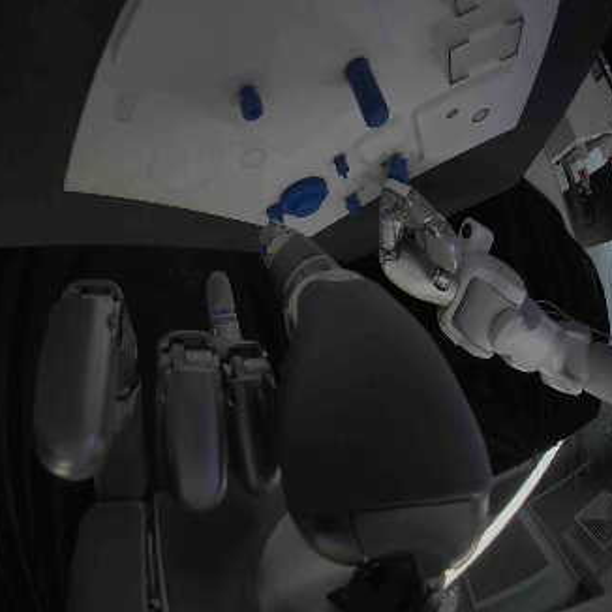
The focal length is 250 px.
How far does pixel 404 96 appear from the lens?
0.635 feet

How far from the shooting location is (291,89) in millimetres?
142

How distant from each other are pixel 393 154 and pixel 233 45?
224 millimetres

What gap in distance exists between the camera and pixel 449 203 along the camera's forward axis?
576 millimetres

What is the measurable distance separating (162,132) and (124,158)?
0.035 meters

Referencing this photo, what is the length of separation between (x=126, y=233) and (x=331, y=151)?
23.8cm

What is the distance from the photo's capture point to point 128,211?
8.01 inches

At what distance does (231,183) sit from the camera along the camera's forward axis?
237 millimetres

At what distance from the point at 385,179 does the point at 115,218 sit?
13.17 inches

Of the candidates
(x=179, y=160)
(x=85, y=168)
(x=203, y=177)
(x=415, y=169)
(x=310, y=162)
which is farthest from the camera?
(x=415, y=169)

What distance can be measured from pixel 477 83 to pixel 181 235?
364 mm

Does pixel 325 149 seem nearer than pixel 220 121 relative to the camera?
No

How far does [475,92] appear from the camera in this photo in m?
0.190

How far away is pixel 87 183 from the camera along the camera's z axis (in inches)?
5.64

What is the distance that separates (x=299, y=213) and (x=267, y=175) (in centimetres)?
6.9

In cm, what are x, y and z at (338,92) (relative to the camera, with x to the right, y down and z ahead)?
(2.6, -12.2, 15.6)

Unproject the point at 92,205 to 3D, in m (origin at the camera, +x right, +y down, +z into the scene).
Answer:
(-0.192, -0.076, 0.171)

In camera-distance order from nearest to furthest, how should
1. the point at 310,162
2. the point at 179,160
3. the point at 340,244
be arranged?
the point at 179,160
the point at 310,162
the point at 340,244

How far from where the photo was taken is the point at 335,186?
0.324 m

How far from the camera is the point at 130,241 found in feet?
0.822

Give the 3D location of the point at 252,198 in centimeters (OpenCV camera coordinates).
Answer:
(-6.1, -10.1, 27.7)

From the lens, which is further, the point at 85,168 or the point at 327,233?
the point at 327,233

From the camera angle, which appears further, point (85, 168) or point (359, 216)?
point (359, 216)
